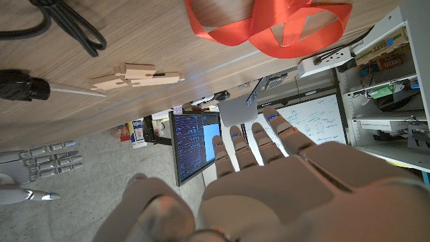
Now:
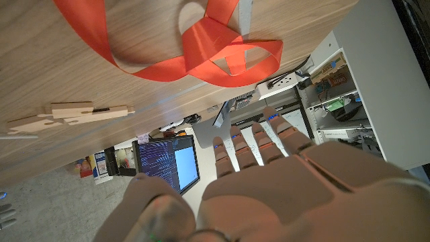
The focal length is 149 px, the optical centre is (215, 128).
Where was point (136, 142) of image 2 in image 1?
[172, 112]
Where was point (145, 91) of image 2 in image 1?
[199, 58]
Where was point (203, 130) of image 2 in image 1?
[228, 110]
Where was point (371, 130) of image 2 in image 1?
[425, 123]
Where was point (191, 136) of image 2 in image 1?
[218, 113]
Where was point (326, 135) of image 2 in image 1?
[362, 125]
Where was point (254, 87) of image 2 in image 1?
[297, 62]
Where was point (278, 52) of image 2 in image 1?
[345, 18]
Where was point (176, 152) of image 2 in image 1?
[204, 126]
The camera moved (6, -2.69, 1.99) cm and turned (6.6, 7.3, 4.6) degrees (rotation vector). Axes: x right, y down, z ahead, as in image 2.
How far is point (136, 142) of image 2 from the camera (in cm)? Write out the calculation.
Match in image 1: (172, 112)
Lens distortion: small
With the camera's turn undone = (172, 112) rotated by (-6.6, -7.3, -4.6) degrees = (150, 133)
Disparity in x = 150 - 136 = 14 px
Pixels from centre = 150 - 215 = -65 px
Depth = (focal length · move right - pixels from centre · move ahead) / disparity = (149 · 6 - (-65) · 1.99) / 14 = (894 - (-129.35)) / 14 = 1023.35 / 14 = 73.1 cm
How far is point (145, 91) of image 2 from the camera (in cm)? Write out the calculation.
Match in image 1: (199, 58)
Lens distortion: small, but non-square pixels can throw off triangulation
Estimated depth ≈ 31.5 cm
